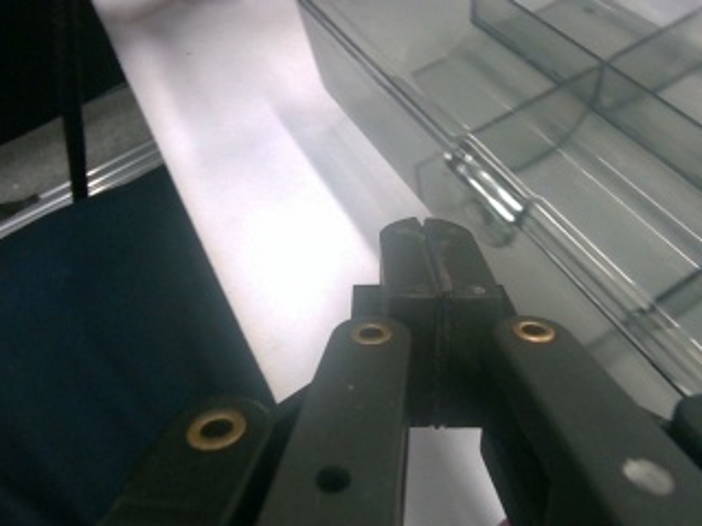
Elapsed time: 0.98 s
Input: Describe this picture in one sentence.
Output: A closed black gripper reaches over a white surface next to a clear plastic container with dividers, with something dark blue on the left.
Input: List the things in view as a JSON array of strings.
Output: ["black gripper", "clear plastic container with dividers", "white surface", "dark blue surface"]
Input: When you look at this photo, can you tell me which of the two, point [167, 77] or the box at pixel [624, 141], is positioned farther away from the camera that took it?
Output: Point [167, 77].
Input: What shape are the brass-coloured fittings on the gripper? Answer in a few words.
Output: Round rings
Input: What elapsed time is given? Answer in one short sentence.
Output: The elapsed time is 0.98 s.
